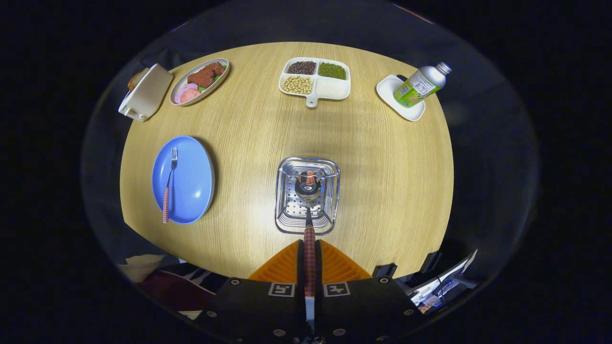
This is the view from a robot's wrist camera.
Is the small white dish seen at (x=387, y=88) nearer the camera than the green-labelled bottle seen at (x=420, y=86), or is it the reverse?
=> The green-labelled bottle.
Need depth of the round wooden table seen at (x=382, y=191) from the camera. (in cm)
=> 28.2 cm.
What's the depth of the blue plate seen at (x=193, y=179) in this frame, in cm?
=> 26.1 cm.
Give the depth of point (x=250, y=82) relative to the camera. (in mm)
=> 283 mm.
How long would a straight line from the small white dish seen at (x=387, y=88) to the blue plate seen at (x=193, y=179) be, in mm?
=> 495 mm.
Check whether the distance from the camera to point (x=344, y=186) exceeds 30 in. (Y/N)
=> N.
